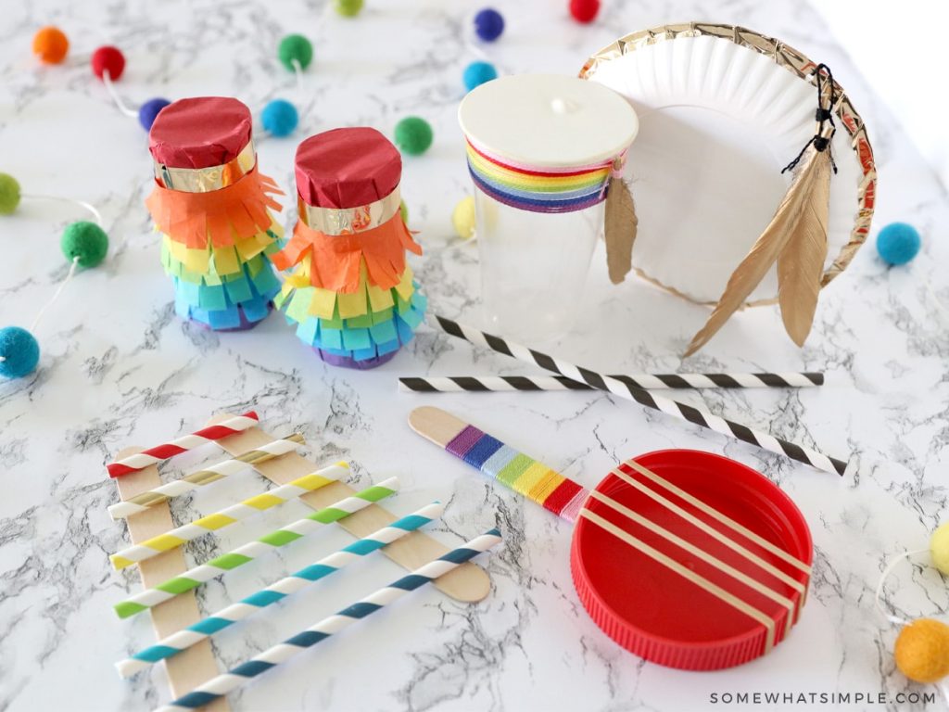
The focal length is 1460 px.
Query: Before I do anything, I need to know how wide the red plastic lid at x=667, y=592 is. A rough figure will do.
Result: Approx. 10 centimeters.
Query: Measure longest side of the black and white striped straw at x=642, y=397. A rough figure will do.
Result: Approx. 20 centimeters.
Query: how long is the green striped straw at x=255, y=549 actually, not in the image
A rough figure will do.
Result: Approx. 13 centimeters.
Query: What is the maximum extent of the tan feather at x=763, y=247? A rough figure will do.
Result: Approx. 10 centimeters.
